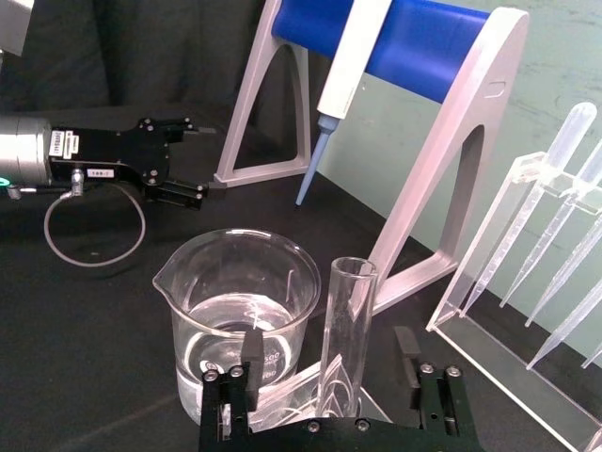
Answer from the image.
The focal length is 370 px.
In this picture, how far from the camera is point (578, 400)?
About 35.2 cm.
distance from camera to point (92, 393)?
Around 27.8 cm.
Where along the depth axis is point (361, 54), counting from the camera?
That's 32.4 cm.
Say the depth of point (65, 362).
That's 29.4 cm.
Taking depth into account, what's the distance between point (116, 31) and point (436, 50)?
Just about 60.3 cm.
